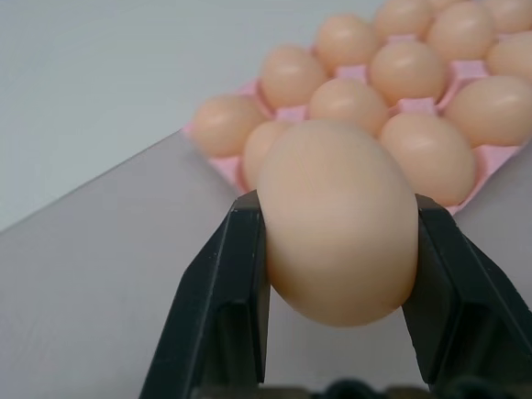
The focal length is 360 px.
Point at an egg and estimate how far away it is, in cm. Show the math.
Position in the image: (337, 199)
Endpoints: (266, 231), (417, 212)
Apparent size = √((417 − 266)² + (231 − 212)²) = 152 px
True size ≈ 3.3 cm
Depth = focal length × true size ÷ apparent size = 360 × 3.3 ÷ 152 = 7.8 cm
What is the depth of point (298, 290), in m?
0.075
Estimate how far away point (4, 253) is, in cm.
18.9
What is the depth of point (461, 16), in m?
0.212
